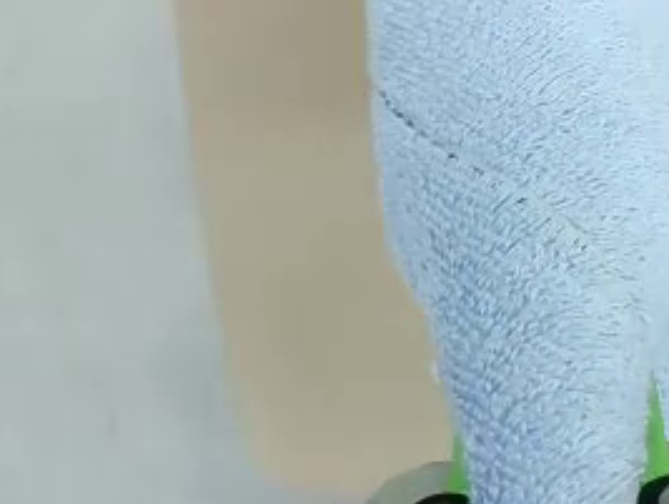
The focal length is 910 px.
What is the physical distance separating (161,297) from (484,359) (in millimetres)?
1495

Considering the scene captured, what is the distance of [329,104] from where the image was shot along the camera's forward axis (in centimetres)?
50.2

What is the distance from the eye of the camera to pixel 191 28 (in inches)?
19.83

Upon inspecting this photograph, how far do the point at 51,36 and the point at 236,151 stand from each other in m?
1.047

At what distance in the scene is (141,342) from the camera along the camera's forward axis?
5.328 feet

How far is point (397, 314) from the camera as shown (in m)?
0.541

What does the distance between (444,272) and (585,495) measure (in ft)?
0.123

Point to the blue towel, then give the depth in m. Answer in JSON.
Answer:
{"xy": [539, 114], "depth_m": 0.128}

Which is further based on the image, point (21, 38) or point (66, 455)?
point (66, 455)

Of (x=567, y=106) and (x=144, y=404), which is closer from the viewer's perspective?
(x=567, y=106)

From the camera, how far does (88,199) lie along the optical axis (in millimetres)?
1536

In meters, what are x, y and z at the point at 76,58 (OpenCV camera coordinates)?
(-0.432, -0.308, 1.443)

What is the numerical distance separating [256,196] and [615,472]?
0.434 metres

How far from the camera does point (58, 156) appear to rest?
1517 mm

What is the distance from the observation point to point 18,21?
56.75 inches

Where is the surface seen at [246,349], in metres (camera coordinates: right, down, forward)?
(-0.056, 0.062, 0.570)

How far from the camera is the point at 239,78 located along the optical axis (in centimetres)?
50.8

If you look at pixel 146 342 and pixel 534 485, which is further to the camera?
pixel 146 342
